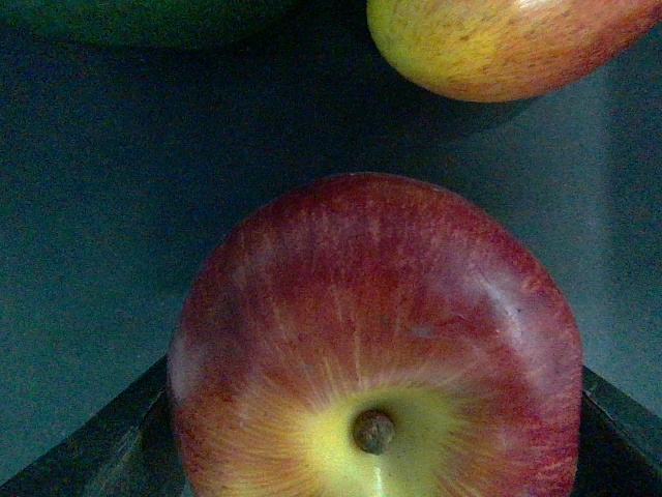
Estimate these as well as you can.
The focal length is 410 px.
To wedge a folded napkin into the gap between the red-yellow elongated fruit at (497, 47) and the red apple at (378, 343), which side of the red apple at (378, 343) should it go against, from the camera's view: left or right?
Right.
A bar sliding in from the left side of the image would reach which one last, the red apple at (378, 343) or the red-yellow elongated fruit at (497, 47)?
The red-yellow elongated fruit.
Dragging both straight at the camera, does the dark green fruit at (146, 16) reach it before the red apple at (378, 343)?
No.
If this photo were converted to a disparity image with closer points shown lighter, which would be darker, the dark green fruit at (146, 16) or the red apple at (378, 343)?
The dark green fruit.
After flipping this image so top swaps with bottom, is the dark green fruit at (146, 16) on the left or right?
Left.
